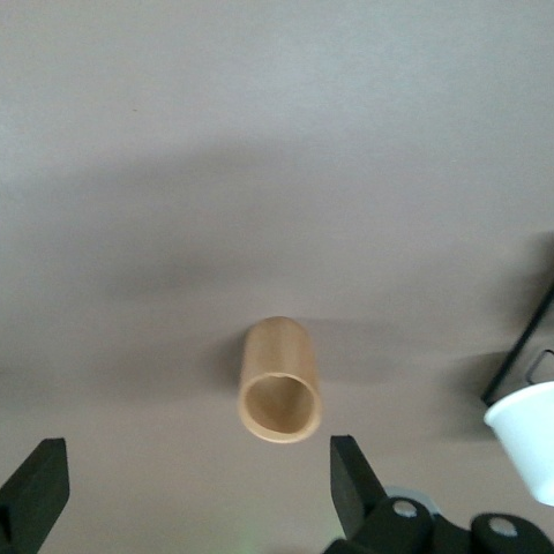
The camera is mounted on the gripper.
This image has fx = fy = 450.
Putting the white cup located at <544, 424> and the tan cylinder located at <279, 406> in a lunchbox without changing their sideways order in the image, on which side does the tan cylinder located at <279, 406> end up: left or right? Left
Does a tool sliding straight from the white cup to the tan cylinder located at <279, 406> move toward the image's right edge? No
